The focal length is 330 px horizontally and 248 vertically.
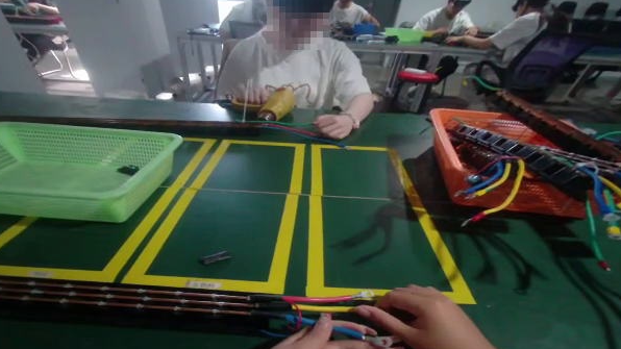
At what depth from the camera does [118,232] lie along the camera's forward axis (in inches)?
17.36

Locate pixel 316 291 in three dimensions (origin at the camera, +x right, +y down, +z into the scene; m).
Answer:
(0.008, 0.181, 0.357)

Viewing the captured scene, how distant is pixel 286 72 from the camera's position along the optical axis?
1138 millimetres

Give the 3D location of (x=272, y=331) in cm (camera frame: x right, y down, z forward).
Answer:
(-3.7, 20.3, 28.6)

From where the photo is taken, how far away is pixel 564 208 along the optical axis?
0.60m

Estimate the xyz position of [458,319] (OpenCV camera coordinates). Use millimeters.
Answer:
(135, 173, 274)

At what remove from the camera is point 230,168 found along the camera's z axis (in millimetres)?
662

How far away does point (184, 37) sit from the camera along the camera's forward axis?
2.69 m

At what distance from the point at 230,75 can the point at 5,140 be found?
69.9 cm

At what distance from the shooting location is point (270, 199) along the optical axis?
0.56 metres

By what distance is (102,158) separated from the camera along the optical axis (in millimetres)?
633

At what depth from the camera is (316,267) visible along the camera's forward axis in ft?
1.32

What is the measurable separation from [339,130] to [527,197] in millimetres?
437

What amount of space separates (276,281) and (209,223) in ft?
0.56

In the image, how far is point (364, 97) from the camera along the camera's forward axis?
3.436ft

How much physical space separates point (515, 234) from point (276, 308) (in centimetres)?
41.7

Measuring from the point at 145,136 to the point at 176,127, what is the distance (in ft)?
0.61
